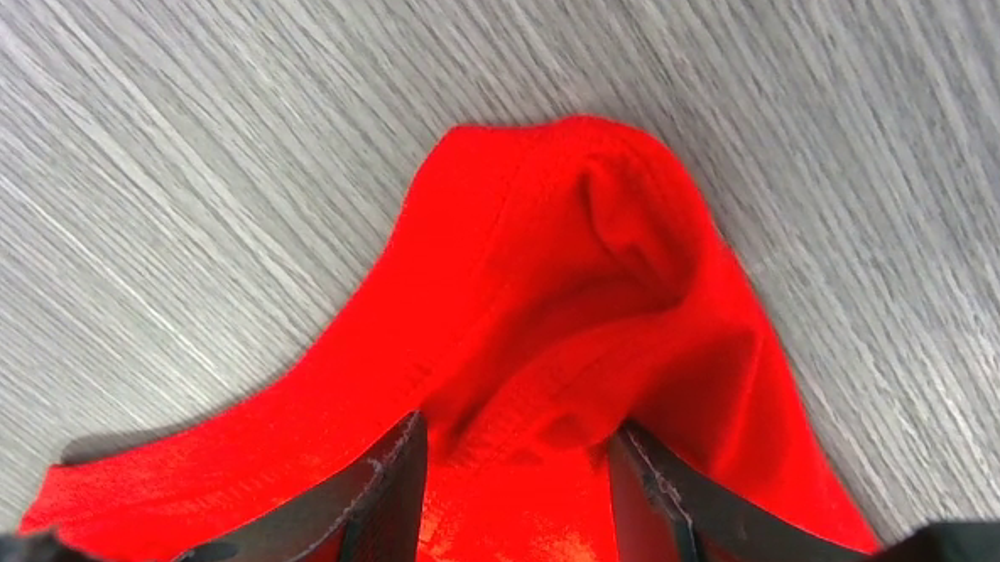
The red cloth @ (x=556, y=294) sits 3 cm from the gripper's fingertips.
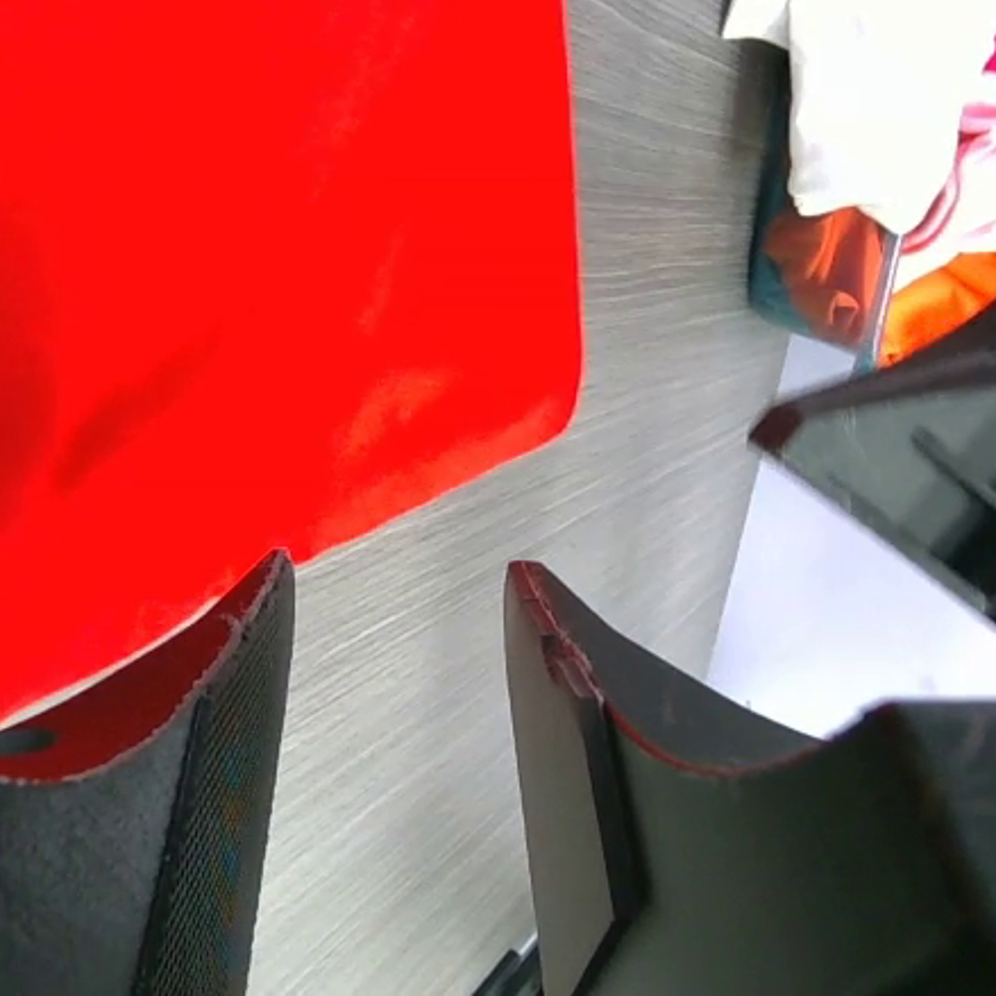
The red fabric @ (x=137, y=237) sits 8 cm from the gripper's fingertips.
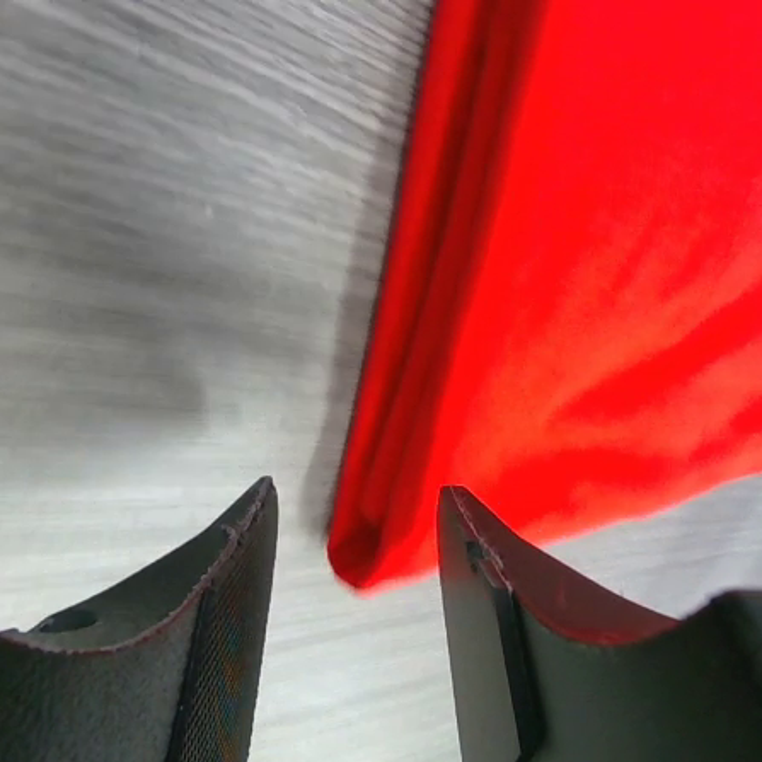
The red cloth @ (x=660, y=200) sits 11 cm from the gripper's fingertips.
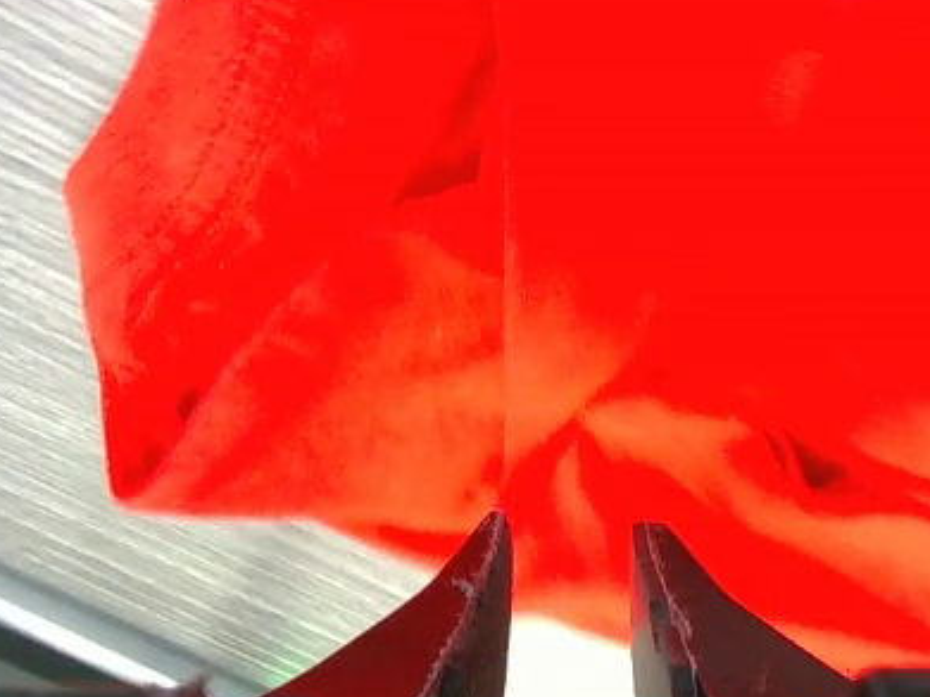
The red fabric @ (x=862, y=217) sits 7 cm from the gripper's fingertips.
